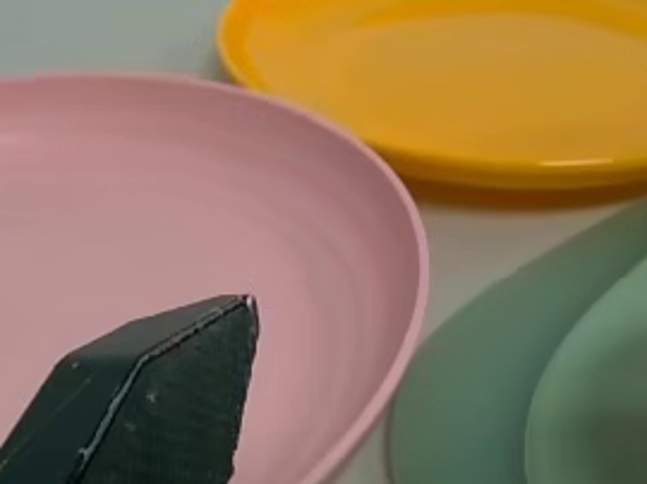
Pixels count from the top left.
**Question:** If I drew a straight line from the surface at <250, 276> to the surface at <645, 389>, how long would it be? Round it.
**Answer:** 4 inches

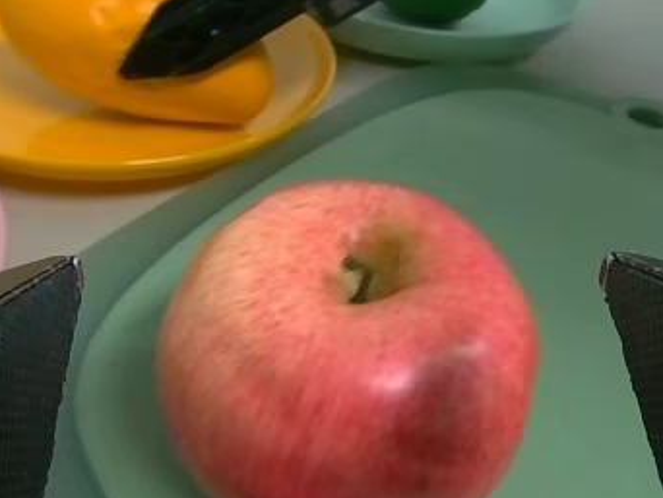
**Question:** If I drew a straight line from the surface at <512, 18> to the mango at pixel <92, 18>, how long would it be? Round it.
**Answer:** 9 inches

